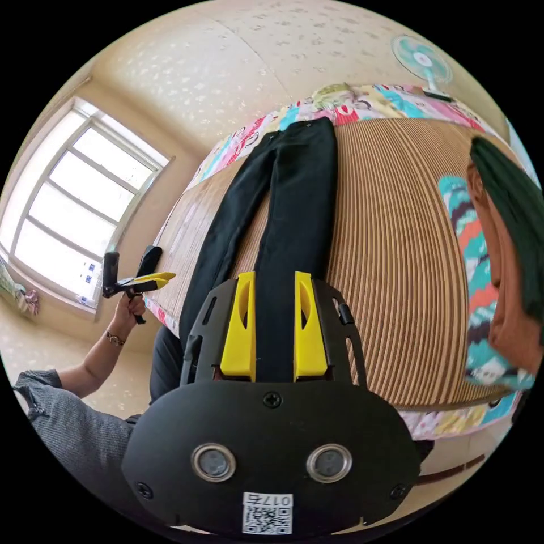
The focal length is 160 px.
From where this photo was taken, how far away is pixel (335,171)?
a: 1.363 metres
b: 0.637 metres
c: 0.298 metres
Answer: c: 0.298 metres
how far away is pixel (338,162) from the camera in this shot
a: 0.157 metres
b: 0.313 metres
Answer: b: 0.313 metres
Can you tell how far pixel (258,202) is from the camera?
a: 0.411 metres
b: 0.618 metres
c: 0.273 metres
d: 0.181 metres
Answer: a: 0.411 metres
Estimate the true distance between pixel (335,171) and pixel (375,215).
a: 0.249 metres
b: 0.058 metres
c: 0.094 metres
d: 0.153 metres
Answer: d: 0.153 metres
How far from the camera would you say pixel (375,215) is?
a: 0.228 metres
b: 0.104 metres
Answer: a: 0.228 metres
